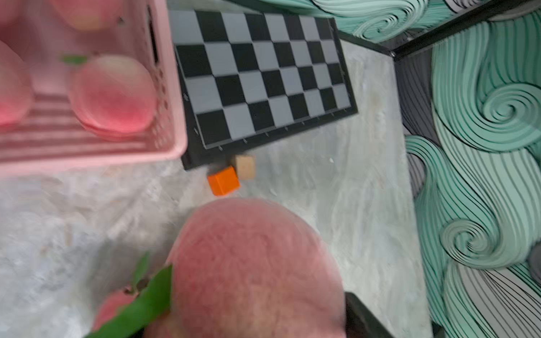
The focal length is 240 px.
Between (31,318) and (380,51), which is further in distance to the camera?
(380,51)

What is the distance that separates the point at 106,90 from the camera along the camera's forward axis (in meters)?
0.192

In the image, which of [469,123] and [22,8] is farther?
[469,123]

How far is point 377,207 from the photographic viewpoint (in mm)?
584

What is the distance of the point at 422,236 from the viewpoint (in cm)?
74.6

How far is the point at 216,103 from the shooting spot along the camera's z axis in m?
0.303

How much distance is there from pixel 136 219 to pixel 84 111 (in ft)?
0.421

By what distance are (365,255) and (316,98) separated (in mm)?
329

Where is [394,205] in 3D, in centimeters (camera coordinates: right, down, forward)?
(29.9, 8.4, 63.4)

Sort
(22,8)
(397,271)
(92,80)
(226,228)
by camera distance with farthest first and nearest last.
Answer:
(397,271)
(22,8)
(92,80)
(226,228)

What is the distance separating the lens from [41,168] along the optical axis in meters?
0.160

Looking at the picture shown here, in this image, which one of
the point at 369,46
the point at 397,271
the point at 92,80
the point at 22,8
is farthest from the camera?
the point at 369,46

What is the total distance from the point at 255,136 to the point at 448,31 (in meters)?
0.616

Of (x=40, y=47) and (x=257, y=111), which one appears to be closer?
(x=40, y=47)

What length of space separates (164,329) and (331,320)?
0.173ft

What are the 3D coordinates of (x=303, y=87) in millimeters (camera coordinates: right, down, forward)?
(51, -126, 407)

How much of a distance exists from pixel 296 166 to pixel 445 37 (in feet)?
1.796

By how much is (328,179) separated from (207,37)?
0.321 m

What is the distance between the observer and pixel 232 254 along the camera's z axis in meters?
0.076

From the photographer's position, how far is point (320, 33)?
0.446 m

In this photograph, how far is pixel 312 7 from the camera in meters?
0.499

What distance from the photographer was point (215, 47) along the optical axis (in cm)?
31.0

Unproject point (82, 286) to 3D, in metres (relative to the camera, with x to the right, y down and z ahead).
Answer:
(-0.196, 0.114, 0.230)
